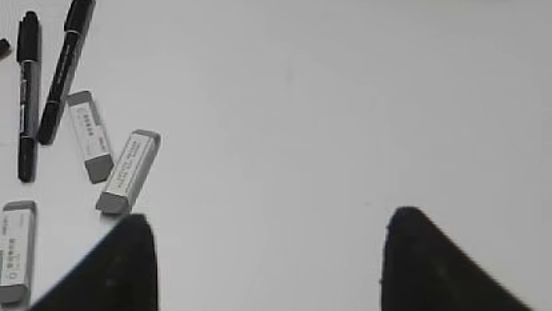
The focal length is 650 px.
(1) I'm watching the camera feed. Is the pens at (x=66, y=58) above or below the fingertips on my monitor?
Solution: Above
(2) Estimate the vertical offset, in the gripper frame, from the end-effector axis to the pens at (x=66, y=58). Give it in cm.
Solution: 6cm down
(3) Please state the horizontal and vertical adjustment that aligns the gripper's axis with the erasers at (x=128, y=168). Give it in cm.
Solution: 8cm to the left / 10cm down
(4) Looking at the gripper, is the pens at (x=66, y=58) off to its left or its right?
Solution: Left
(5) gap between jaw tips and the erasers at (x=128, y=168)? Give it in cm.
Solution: ~26cm
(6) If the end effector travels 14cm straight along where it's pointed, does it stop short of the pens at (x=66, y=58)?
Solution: Yes
